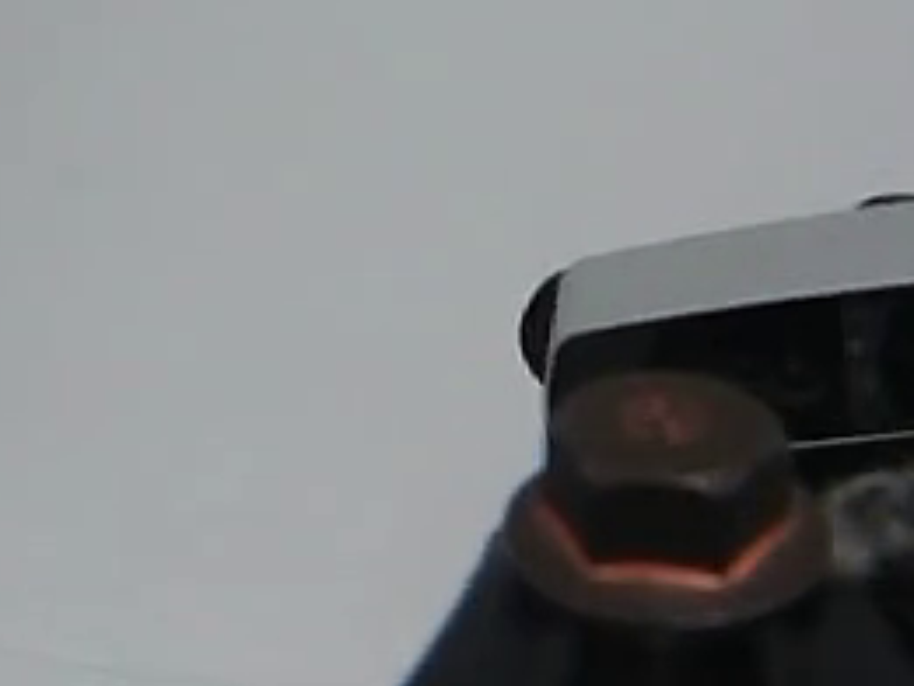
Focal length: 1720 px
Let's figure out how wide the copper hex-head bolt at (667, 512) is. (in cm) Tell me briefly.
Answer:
About 1.7 cm across.
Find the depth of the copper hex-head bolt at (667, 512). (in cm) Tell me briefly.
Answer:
Close to 9.6 cm.
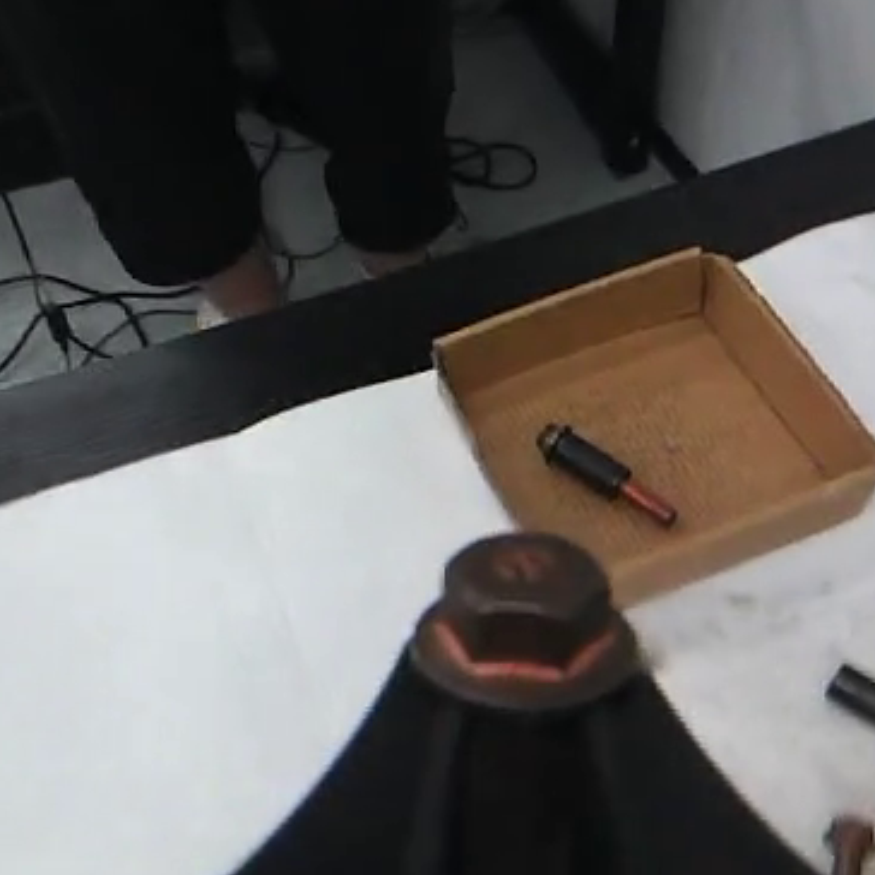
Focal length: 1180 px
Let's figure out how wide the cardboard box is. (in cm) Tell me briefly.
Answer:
About 16.1 cm across.
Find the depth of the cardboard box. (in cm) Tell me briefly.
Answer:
Close to 61.1 cm.
